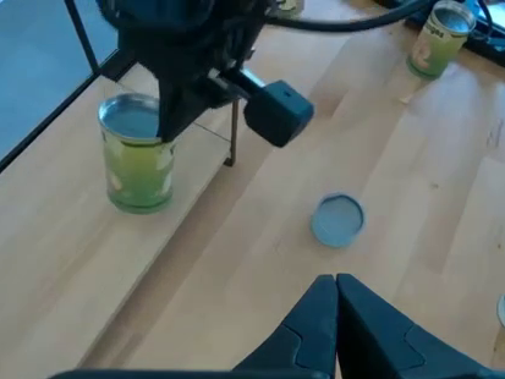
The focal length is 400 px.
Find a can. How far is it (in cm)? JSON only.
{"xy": [137, 154], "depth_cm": 36.6}
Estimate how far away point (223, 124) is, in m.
0.564
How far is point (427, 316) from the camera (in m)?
0.503
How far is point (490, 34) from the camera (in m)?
0.710
